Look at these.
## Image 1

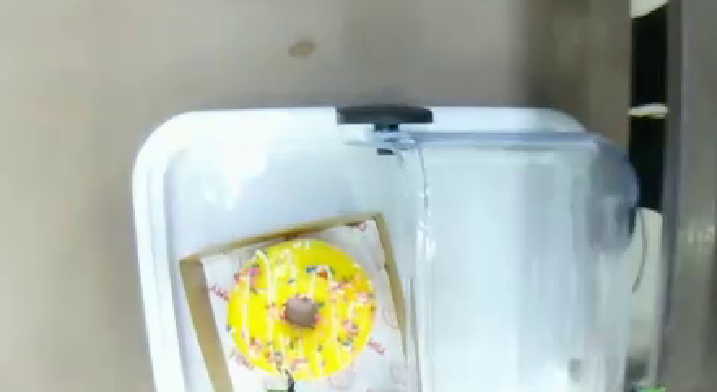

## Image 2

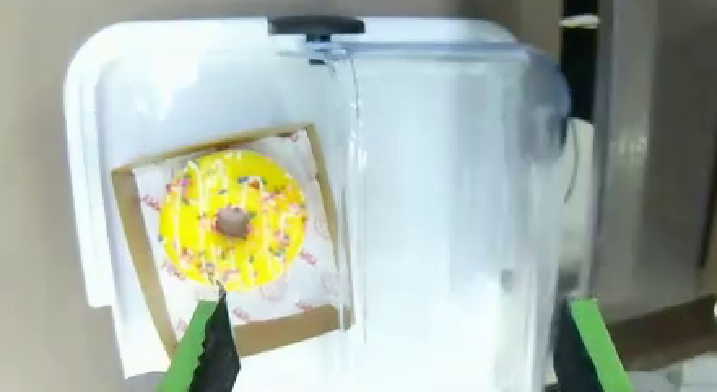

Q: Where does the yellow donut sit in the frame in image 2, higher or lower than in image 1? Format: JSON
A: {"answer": "higher"}
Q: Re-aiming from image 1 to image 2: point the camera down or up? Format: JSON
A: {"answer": "down"}
